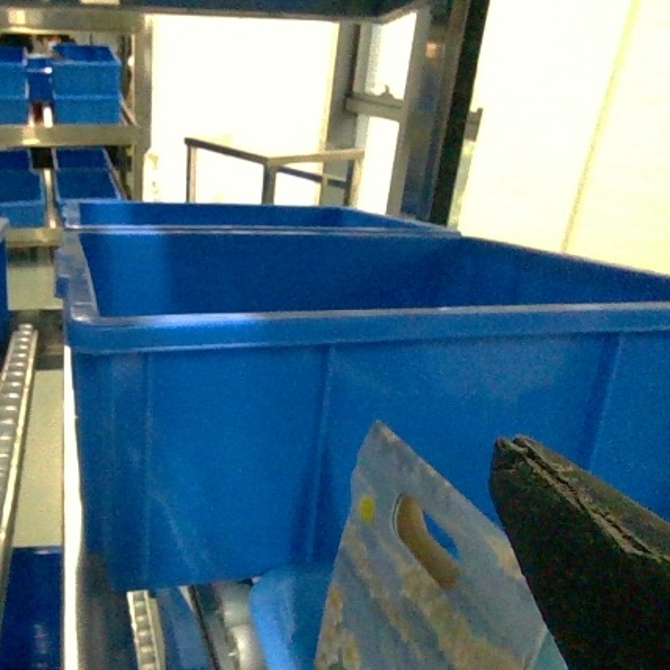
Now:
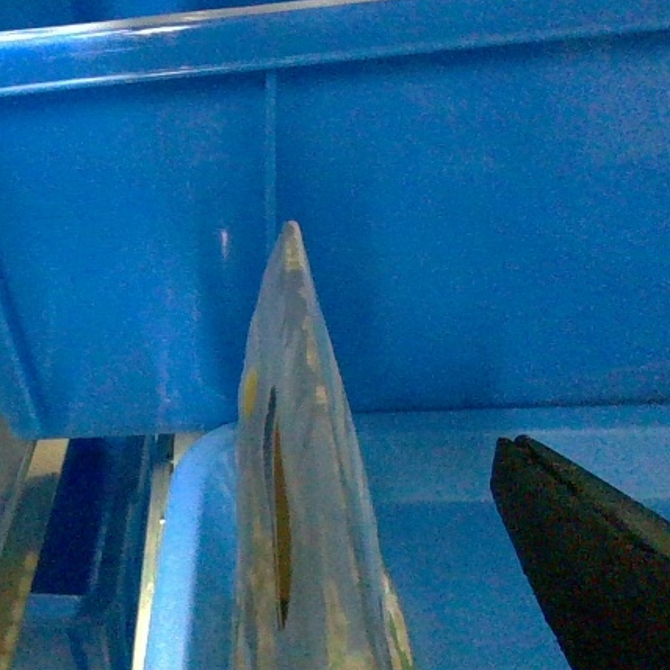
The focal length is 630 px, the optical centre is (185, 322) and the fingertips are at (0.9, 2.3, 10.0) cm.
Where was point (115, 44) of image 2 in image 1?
[257, 326]
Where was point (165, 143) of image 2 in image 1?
[266, 379]
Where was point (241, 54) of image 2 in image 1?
[320, 335]
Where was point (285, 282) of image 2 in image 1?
[392, 446]
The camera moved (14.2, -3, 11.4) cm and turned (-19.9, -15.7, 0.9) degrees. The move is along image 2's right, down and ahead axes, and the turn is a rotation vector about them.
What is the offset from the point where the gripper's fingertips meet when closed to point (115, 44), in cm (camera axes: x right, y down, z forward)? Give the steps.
Same point in image 1: (257, 326)
Lens distortion: small
With the camera's turn undone = (257, 326) rotated by (19.9, 15.7, -0.9) degrees = (453, 85)
Shift in x = 453 - 115 = 338 px
Pixels from centre = 453 - 185 = 268 px
Depth = (focal length * move right - pixels from centre * move ahead) / shift = (630 * 14.2 - 268 * 11.4) / 338 = (8946 - 3055.2) / 338 = 5890.8 / 338 = 17.4 cm
Right of the camera = (x - centre x) * depth / focal length = (115 - 185) * 17.4 / 630 = -1.9 cm
Down from the camera = (y - centre y) * depth / focal length = (44 - 322) * 17.4 / 630 = -7.7 cm
From the fingertips = (right, down, depth) - fingertips = (-1.9, -7.7, 17.4) - (0.9, 2.3, 10.0) = (-2.8, -10.0, 7.4) cm
Between the fingers? no
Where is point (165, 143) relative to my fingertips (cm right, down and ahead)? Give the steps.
Same point in image 1: (266, 379)
Lens distortion: small
With the camera's turn undone = (266, 379) rotated by (19.9, 15.7, -0.9) degrees = (459, 148)
Shift in x = 459 - 165 = 294 px
Pixels from centre = 459 - 185 = 274 px
Depth = (focal length * move right - pixels from centre * move ahead) / shift = (630 * 14.2 - 274 * 11.4) / 294 = (8946 - 3123.6) / 294 = 5822.4 / 294 = 19.8 cm
Right of the camera = (x - centre x) * depth / focal length = (165 - 185) * 19.8 / 630 = -0.6 cm
Down from the camera = (y - centre y) * depth / focal length = (143 - 322) * 19.8 / 630 = -5.6 cm
From the fingertips = (right, down, depth) - fingertips = (-0.6, -5.6, 19.8) - (0.9, 2.3, 10.0) = (-1.5, -7.9, 9.8) cm
Between the fingers? no
